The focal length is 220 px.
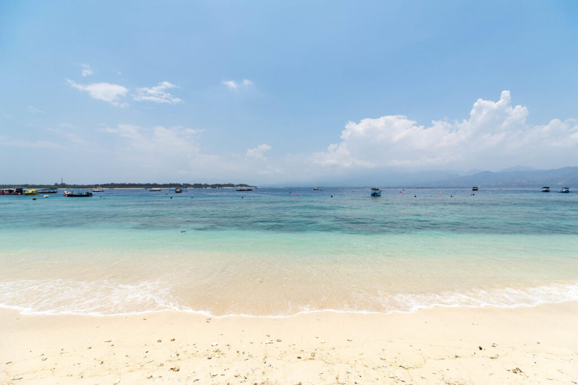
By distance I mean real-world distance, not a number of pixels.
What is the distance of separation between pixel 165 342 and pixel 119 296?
3.63 metres

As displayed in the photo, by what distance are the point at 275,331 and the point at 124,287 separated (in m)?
6.02

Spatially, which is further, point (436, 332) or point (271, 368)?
point (436, 332)

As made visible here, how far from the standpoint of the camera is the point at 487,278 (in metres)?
8.41

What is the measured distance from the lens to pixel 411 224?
69.1 feet

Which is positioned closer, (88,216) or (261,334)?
(261,334)

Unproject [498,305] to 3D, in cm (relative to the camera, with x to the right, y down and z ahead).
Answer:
(613, 332, 646)

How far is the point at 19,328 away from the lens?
5297mm

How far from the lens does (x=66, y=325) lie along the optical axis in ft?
17.8

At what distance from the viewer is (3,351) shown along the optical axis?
4.44 meters

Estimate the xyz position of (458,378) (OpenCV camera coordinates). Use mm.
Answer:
(2812, 3084, 3656)

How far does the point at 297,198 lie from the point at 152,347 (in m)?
65.7

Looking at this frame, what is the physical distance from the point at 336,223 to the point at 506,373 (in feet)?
58.9

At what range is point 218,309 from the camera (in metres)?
6.20

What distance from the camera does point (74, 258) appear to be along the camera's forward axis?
10680 mm

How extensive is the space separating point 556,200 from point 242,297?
74535mm

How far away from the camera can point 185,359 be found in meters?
4.12

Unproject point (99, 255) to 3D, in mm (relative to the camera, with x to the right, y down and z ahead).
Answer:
(-9677, 3206, 11234)

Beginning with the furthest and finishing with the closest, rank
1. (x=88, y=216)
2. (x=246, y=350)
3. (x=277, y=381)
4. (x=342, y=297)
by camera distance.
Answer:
(x=88, y=216)
(x=342, y=297)
(x=246, y=350)
(x=277, y=381)

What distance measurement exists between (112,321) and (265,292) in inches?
161

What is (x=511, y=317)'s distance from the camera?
5.82m

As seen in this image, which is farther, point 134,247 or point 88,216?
point 88,216

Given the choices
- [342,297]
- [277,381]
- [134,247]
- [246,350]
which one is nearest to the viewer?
[277,381]
